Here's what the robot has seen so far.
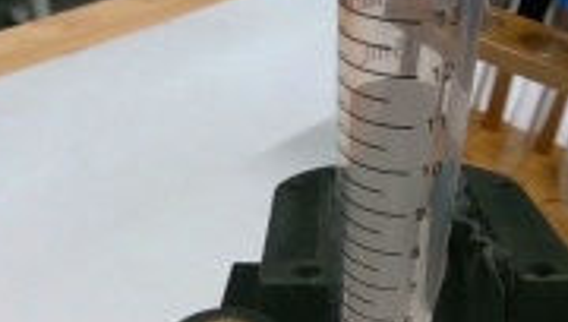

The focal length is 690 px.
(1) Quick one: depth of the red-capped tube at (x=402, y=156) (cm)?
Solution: 7.4 cm
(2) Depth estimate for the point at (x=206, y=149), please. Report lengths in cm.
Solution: 35.4 cm
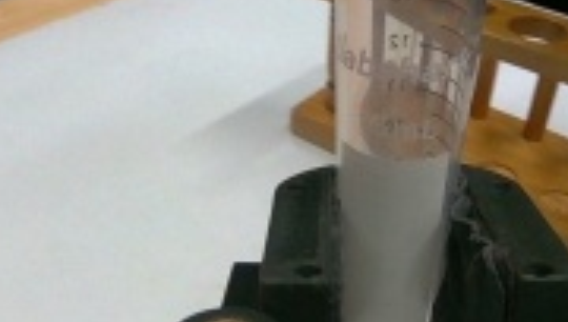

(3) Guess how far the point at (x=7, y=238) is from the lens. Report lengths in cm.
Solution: 28.9 cm
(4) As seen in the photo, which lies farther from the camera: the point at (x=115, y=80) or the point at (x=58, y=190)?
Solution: the point at (x=115, y=80)
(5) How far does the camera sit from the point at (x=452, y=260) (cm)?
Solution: 8.5 cm
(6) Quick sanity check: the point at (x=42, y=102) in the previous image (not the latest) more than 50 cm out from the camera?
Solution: no
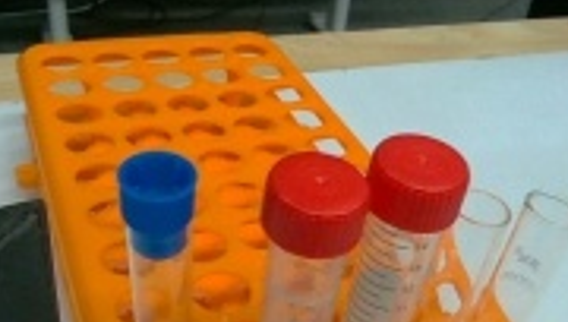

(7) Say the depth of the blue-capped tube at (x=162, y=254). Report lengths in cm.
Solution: 14.8 cm
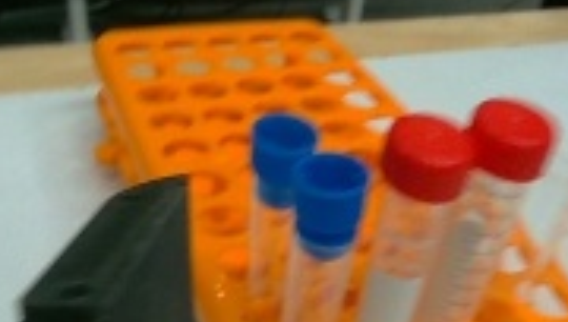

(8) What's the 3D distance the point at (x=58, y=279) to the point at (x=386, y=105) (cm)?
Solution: 25.7 cm
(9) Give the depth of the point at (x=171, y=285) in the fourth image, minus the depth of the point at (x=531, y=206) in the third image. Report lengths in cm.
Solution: -8.2 cm
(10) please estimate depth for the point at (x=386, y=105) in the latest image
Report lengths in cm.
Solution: 31.8 cm
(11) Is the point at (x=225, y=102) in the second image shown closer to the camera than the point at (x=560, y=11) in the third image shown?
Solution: yes
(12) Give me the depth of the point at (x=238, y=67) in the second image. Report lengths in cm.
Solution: 40.3 cm
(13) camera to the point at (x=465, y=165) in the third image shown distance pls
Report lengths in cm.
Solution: 14.0 cm
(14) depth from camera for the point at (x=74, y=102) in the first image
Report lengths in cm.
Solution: 38.8 cm
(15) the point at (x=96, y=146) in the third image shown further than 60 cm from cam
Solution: no
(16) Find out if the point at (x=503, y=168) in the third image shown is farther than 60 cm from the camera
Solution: no
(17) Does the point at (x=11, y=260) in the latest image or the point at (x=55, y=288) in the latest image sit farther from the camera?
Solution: the point at (x=11, y=260) in the latest image
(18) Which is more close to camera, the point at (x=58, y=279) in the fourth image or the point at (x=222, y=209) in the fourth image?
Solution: the point at (x=58, y=279) in the fourth image
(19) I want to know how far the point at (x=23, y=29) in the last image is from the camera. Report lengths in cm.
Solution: 183.1 cm
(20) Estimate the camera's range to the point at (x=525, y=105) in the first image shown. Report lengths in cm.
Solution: 38.8 cm
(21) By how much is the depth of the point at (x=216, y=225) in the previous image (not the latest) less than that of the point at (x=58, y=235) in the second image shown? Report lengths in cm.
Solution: 5.4 cm
